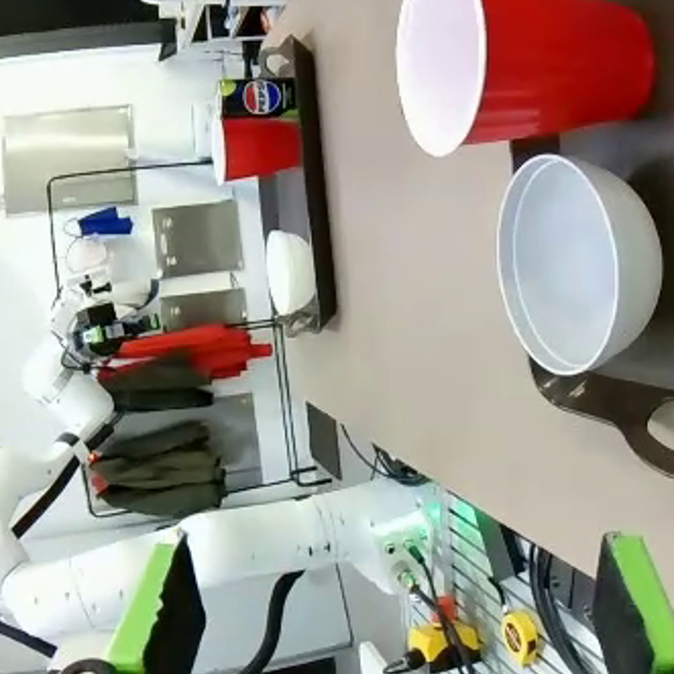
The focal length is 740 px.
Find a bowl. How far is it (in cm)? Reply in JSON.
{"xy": [577, 235], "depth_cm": 39.8}
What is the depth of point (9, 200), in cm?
357.5
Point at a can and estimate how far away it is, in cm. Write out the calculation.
Pixel: (265, 96)
Edge pixels: (222, 97), (296, 97)
Apparent span = 296 - 222 = 74 px
Actual span: about 9.7 cm
Depth = focal length * actual span / apparent span = 740 * 9.7 / 74 = 97.0 cm
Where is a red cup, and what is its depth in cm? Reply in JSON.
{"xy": [506, 55], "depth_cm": 28.7}
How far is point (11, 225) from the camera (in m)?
3.599
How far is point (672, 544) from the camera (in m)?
0.383
